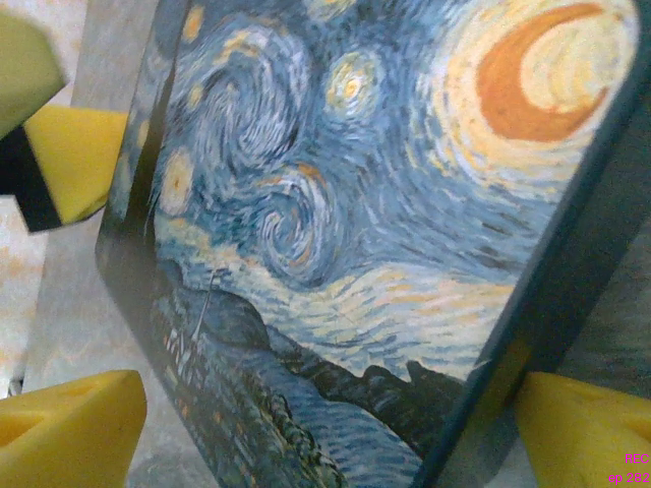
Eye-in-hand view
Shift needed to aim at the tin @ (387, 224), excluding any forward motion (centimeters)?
right by 1.2; up by 3.9
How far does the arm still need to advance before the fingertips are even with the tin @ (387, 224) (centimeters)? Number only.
0.7
